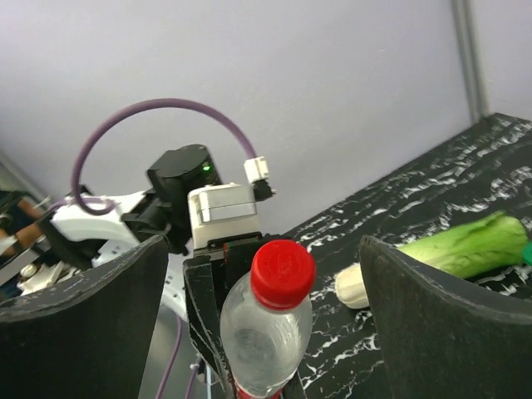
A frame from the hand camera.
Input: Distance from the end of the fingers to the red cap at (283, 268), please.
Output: approximately 0.7 in
